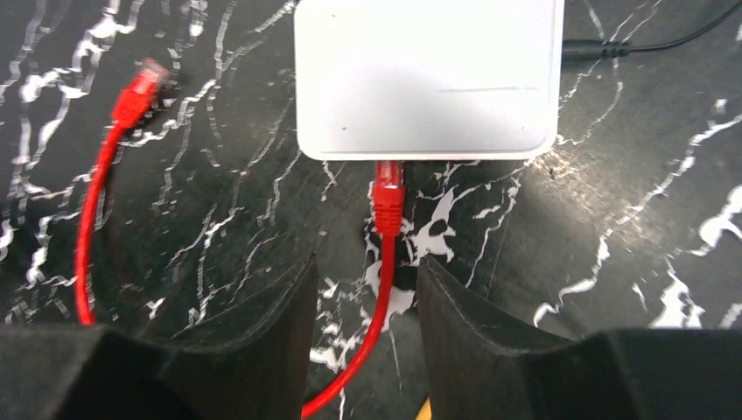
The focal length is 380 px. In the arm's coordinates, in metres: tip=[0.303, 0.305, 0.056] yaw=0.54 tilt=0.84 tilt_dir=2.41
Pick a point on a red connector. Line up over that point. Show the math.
Red connector: at (140, 92)
Where the gripper would land: (377, 243)
Offset right in the image ~ -0.127 m
Offset up in the image ~ 0.078 m
Image right, in the arm's axes = (cos(yaw), sin(yaw)) = (cos(0.54), sin(0.54)) = (0.858, 0.514)
Image up, in the arm's axes = (-sin(yaw), cos(yaw)) = (-0.514, 0.858)
Move = offset right * image right + offset up * image up = -0.127 * (0.858, 0.514) + 0.078 * (-0.514, 0.858) = (-0.149, 0.002) m
Target = tip + move = (0.303, 0.305) + (-0.149, 0.002) = (0.154, 0.307) m
Length of the move = sqrt((-0.149)**2 + 0.002**2) = 0.149 m
Already lined up (within 0.02 m)? 0.149 >= 0.02, so no
